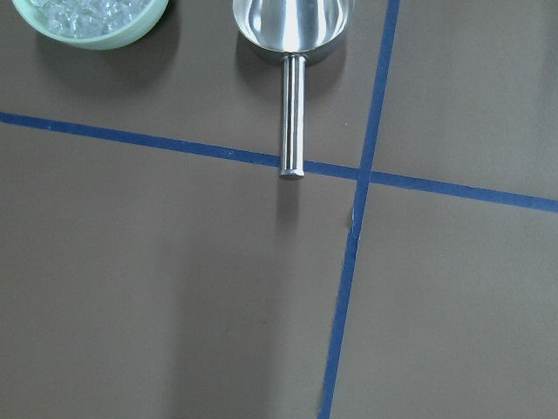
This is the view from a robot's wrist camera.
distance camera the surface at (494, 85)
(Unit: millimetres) 340 millimetres.
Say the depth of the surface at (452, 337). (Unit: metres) 0.330 metres.
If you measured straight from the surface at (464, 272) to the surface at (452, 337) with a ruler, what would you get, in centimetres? Best guess: 5.4 centimetres.
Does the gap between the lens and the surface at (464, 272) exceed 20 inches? No.
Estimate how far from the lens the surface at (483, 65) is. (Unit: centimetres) 34.2 centimetres, roughly.
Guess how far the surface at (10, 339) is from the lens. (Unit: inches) 14.1 inches or so.
